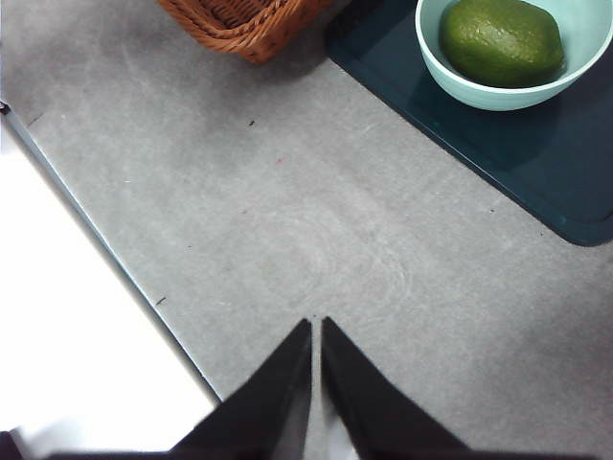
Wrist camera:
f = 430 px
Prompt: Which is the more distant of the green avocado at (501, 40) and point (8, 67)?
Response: point (8, 67)

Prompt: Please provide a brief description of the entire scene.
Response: The photograph shows a grey, slightly marked tabletop with a dark tray at the upper right, on which a pale green bowl holds a dark green, avocado-like item. Part of a brown woven basket is visible at the top. A bright white area lies beyond the table's edge at the lower left, and blurred dark shapes appear at the bottom.

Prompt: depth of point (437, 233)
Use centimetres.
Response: 30.4 cm

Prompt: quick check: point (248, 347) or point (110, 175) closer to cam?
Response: point (248, 347)

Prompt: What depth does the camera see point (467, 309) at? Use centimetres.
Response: 28.7 cm

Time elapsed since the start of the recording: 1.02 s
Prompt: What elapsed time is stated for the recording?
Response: 1.02 s

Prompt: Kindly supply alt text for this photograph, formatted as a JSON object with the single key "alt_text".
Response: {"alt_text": "A grey tabletop with a green fruit-like item in a pale bowl on a dark tray, and part of a brown woven basket"}

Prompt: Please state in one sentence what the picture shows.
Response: The picture shows a largely empty grey surface with a pale bowl containing a green, avocado-like item on a dark tray, and a brown woven basket partly in view at the top.

